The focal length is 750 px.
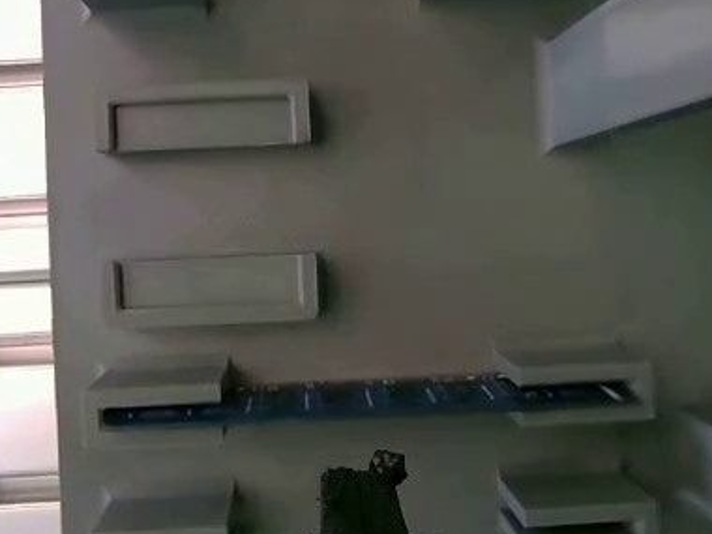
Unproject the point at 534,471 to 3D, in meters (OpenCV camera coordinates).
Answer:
(0.051, 0.058, 0.219)

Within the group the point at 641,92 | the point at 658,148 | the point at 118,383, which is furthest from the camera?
the point at 658,148

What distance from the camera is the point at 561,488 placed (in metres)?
0.208

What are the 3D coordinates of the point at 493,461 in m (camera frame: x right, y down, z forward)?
(0.039, 0.055, 0.218)

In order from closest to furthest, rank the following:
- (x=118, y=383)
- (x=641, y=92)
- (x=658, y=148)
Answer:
(x=641, y=92), (x=118, y=383), (x=658, y=148)

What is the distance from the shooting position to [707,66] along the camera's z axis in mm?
132

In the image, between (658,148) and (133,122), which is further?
(658,148)

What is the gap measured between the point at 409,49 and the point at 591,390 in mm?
104

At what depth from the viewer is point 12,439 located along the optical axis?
8.36 inches

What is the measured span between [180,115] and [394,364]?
3.59 inches

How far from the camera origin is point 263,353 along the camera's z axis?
210mm

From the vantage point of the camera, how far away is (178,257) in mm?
203

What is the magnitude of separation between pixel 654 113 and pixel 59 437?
174 millimetres

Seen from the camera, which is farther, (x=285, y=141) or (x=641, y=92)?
(x=285, y=141)

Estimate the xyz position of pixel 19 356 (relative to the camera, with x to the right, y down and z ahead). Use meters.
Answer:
(-0.099, 0.026, 0.214)

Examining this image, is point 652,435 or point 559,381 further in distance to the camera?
point 652,435

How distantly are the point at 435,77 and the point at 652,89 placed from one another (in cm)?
7.1

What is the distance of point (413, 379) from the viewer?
0.213 m

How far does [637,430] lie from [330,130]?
0.123 metres

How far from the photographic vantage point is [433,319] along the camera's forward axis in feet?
0.702

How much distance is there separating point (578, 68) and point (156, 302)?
0.126 m

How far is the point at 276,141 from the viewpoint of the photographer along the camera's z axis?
0.649 ft

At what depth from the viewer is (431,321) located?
214mm
